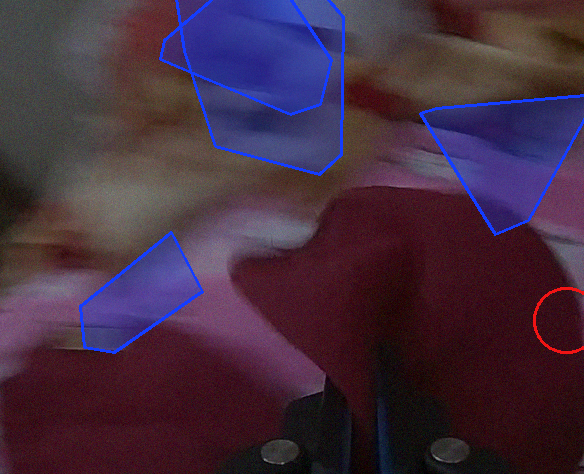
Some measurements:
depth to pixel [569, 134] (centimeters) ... 33.7
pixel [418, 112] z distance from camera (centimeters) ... 37.9
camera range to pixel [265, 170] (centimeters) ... 39.0
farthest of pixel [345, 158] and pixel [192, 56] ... pixel [192, 56]
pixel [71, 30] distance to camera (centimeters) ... 128.5
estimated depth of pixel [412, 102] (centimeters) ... 37.7
